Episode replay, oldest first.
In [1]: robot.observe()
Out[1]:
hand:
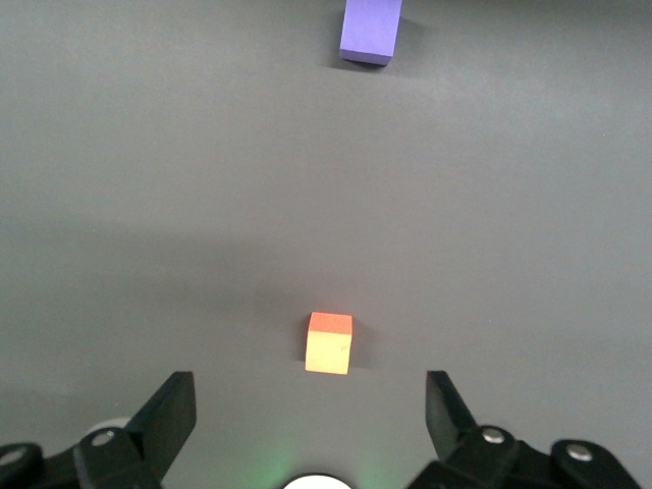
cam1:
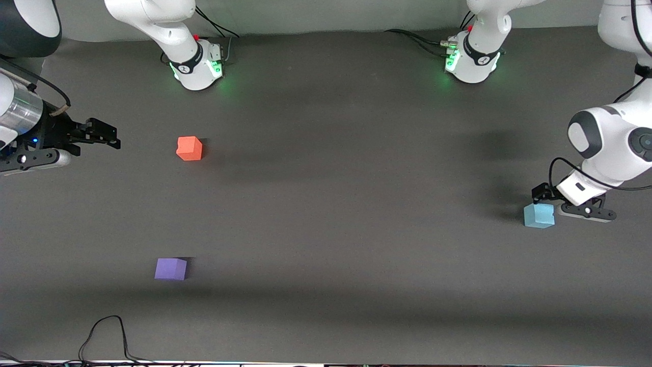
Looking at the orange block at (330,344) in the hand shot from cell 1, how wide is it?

Close to 61 millimeters.

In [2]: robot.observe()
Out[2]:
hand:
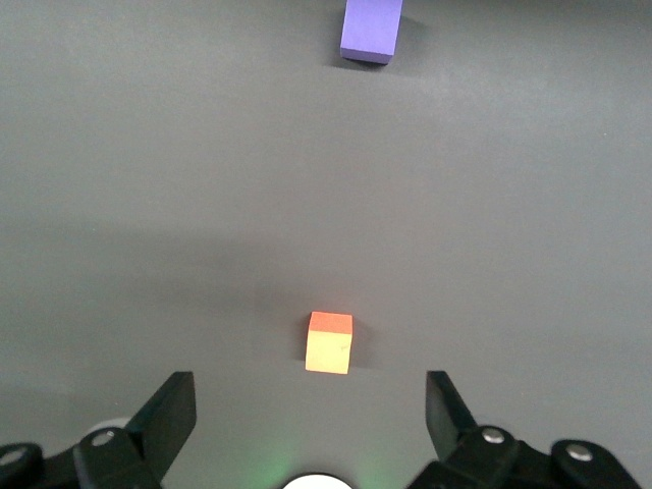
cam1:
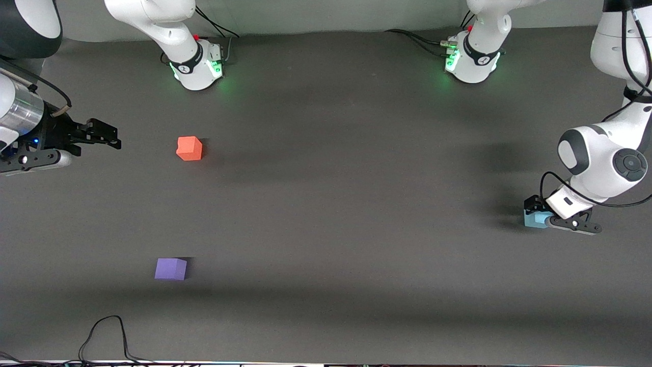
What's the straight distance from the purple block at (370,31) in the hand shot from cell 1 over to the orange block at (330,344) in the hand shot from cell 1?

Roughly 392 millimeters in a straight line.

